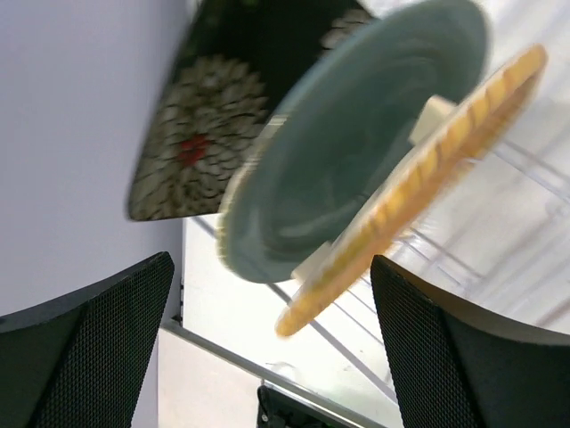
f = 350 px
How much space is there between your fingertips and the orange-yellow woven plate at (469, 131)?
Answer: 11.2 centimeters
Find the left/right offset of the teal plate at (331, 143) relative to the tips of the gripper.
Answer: Right by 3.4 centimeters
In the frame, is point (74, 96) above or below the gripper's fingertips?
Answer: Above
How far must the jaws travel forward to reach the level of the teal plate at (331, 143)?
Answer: 8.7 centimeters
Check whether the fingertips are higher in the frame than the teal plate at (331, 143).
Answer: No
